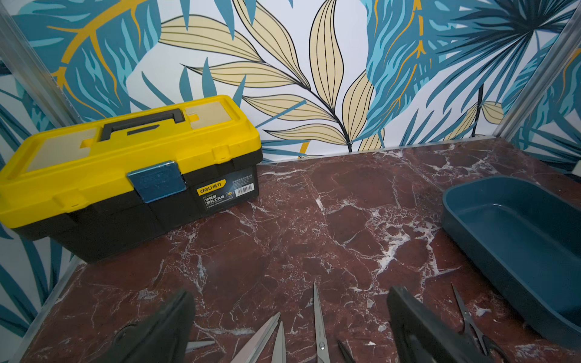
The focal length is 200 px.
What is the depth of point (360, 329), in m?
0.290
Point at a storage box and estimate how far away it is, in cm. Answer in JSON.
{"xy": [101, 184], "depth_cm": 28.1}
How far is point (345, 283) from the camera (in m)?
0.336
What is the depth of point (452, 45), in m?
0.498
